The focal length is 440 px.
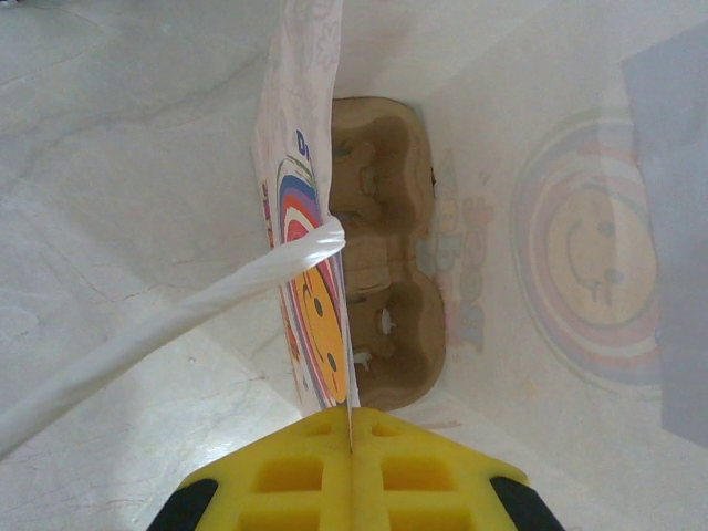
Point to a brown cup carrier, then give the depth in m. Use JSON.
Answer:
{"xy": [382, 254], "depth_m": 0.296}

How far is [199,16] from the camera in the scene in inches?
12.20

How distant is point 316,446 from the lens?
0.073 metres

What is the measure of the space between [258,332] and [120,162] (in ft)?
0.512

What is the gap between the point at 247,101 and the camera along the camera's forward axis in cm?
32.1

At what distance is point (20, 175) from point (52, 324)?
0.102 metres

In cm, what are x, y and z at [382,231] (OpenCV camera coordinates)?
(2.4, -2.4, 29.8)

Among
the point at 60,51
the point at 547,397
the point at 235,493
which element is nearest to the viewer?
the point at 235,493

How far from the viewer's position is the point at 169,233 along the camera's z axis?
0.312 metres

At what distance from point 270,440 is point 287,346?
265 mm

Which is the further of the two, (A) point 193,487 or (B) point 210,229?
(B) point 210,229

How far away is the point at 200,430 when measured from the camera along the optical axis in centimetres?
32.3

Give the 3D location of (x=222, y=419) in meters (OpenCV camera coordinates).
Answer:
(-0.094, 0.115, 0.326)

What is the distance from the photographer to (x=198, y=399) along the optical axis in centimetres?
32.1

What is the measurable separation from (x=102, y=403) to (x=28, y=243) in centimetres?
12.1

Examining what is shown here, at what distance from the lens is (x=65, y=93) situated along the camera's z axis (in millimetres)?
291

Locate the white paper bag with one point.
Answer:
(304, 221)

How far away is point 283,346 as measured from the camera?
335 mm
